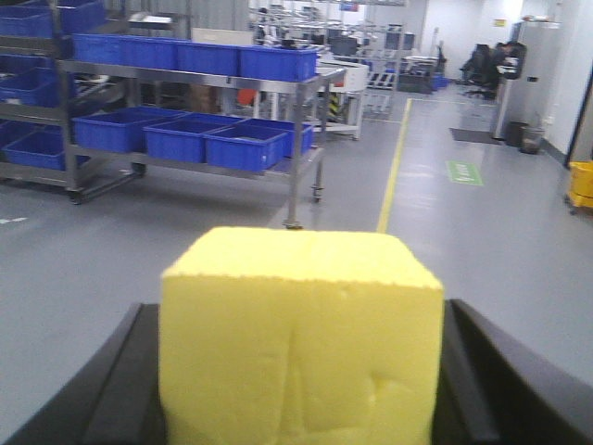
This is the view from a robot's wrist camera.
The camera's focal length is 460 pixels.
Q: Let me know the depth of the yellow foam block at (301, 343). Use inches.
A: About 3.0 in from the camera.
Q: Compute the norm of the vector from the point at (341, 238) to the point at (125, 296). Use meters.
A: Straight line: 2.108 m.
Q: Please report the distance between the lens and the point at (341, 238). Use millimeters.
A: Looks like 97 mm.
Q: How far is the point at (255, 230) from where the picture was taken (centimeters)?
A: 10.2 cm from the camera.
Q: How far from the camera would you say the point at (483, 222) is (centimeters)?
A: Depth: 278.5 cm.
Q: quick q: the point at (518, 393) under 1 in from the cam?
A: No.
